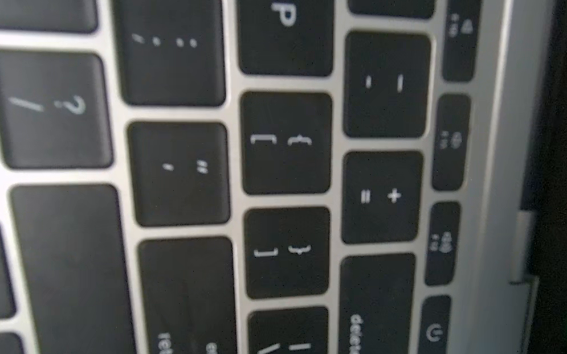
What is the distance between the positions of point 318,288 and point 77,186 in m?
0.046

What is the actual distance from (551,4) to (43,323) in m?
0.108

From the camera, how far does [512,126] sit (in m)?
0.077

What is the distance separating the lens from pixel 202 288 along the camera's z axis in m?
0.071

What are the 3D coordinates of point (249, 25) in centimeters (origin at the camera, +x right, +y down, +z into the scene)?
(-0.5, -2.2, 6.8)

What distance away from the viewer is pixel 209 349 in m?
0.072

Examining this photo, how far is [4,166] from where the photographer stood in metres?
0.063

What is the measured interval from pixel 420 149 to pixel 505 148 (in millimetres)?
19

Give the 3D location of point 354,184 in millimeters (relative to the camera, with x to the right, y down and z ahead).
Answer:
(14, 2, 73)

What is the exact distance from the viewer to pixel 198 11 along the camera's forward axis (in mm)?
66

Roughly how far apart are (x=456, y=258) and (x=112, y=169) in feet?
0.225

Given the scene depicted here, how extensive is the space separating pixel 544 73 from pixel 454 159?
0.078 feet

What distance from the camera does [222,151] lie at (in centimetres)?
6.9

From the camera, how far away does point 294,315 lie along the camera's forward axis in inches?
2.94

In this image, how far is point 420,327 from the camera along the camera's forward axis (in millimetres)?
79

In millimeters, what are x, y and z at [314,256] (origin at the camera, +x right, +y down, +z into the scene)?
(6, 15, 74)

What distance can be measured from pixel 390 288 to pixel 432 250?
0.011 metres

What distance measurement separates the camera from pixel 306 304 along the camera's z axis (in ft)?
0.245
